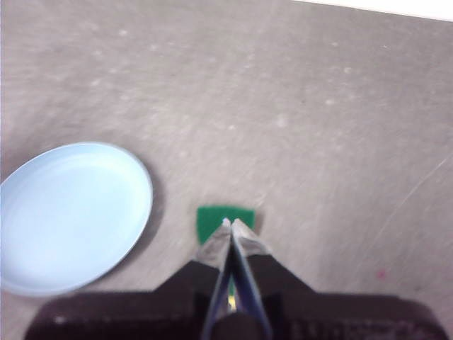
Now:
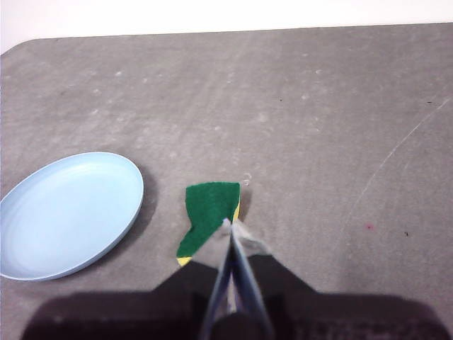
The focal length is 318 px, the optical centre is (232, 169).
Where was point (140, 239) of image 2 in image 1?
[145, 254]
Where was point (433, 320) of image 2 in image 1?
on the gripper
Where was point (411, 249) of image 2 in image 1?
hidden
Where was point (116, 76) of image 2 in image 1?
[120, 36]
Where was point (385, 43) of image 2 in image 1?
[423, 44]
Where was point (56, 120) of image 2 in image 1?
[53, 86]
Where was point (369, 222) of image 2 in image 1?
[383, 270]
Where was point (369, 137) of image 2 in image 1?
[393, 165]
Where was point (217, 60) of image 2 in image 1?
[237, 34]
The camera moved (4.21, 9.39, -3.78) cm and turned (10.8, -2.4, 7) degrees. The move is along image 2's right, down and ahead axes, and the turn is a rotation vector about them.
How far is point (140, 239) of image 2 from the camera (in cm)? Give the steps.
Same point in image 1: (145, 254)
Lens distortion: small
Without the rotation = (145, 254) rotated by (-10.8, 2.4, -7) degrees = (169, 331)
Parallax in y = 331 - 239 = 92 px
Pixels from centre = 331 - 169 = 162 px
Depth = (focal length × move down - pixels from centre × move ahead) / parallax = (318 × 9.39 - 162 × (-3.78)) / 92 = (2986.02 - (-612.36)) / 92 = 3598.38 / 92 = 39.1 cm
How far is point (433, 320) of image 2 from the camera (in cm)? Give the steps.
Same point in image 1: it moves with the camera, so can't triangulate
Depth by eye ≈ 5.4 cm
